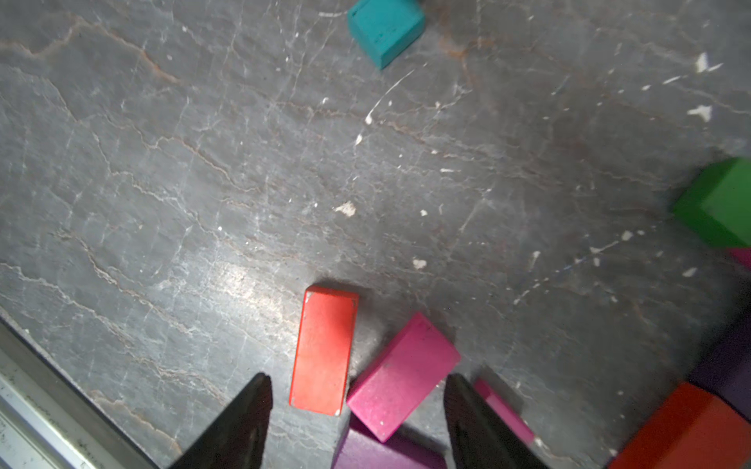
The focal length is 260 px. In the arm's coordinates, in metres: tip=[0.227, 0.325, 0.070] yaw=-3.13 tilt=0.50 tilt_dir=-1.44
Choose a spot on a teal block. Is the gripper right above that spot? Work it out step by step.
Teal block: at (387, 23)
Going straight down, the gripper lands at: (370, 331)
Offset right in the picture ≈ 0.010 m
Offset up in the picture ≈ 0.154 m
Picture right, in the arm's axes = (cos(yaw), sin(yaw)) = (cos(-3.13), sin(-3.13)) = (-1.000, -0.012)
Picture up, in the arm's axes = (-sin(yaw), cos(yaw)) = (0.012, -1.000)
Move = offset right * picture right + offset up * picture up = 0.010 * (-1.000, -0.012) + 0.154 * (0.012, -1.000) = (-0.008, -0.154) m
Goal = tip + move = (0.227, 0.325) + (-0.008, -0.154) = (0.219, 0.171) m
Length of the move = sqrt((-0.008)^2 + (-0.154)^2) = 0.154 m
Lined up (within 0.02 m)? 0.154 >= 0.02, so no
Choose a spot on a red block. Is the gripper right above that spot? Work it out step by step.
Red block: at (329, 306)
Going straight down, the gripper lands at: (370, 331)
Offset right in the picture ≈ -0.021 m
Offset up in the picture ≈ 0.016 m
Picture right, in the arm's axes = (cos(yaw), sin(yaw)) = (cos(-3.13), sin(-3.13)) = (-1.000, -0.012)
Picture up, in the arm's axes = (-sin(yaw), cos(yaw)) = (0.012, -1.000)
Move = offset right * picture right + offset up * picture up = -0.021 * (-1.000, -0.012) + 0.016 * (0.012, -1.000) = (0.021, -0.016) m
Goal = tip + move = (0.227, 0.325) + (0.021, -0.016) = (0.248, 0.309) m
Length of the move = sqrt(0.021^2 + (-0.016)^2) = 0.026 m
Lined up (within 0.02 m)? 0.026 >= 0.02, so no
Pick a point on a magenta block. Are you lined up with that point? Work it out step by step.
Magenta block: at (421, 357)
Going straight down, the gripper lands at: (370, 331)
Offset right in the picture ≈ 0.027 m
Offset up in the picture ≈ -0.007 m
Picture right, in the arm's axes = (cos(yaw), sin(yaw)) = (cos(-3.13), sin(-3.13)) = (-1.000, -0.012)
Picture up, in the arm's axes = (-sin(yaw), cos(yaw)) = (0.012, -1.000)
Move = offset right * picture right + offset up * picture up = 0.027 * (-1.000, -0.012) + (-0.007) * (0.012, -1.000) = (-0.027, 0.007) m
Goal = tip + move = (0.227, 0.325) + (-0.027, 0.007) = (0.200, 0.332) m
Length of the move = sqrt((-0.027)^2 + 0.007^2) = 0.028 m
Lined up (within 0.02 m)? 0.028 >= 0.02, so no
